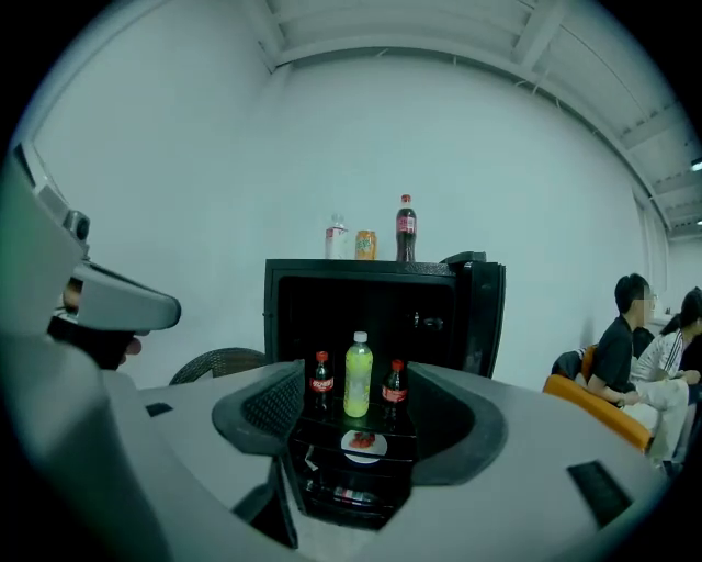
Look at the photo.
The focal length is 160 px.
What's the distance to the upright dark cola bottle located at (405, 229) from the camera position in cm? Answer in JSON.
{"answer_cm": 45.3}

Check if the black mini fridge located at (289, 298) is closer to camera than the surface at (223, 226). Answer in JSON.
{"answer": true}

How much distance separates the camera from the surface at (420, 389) in cm? Answer in JSON.
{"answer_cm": 7.1}

Distance from the black mini fridge located at (289, 298) to the upright dark cola bottle located at (405, 229) in cm? Answer in JSON.
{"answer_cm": 35.9}

Work out whether the surface at (239, 197) or the surface at (496, 199) is the more distant one. Answer in JSON.
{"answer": "surface at (239, 197)"}

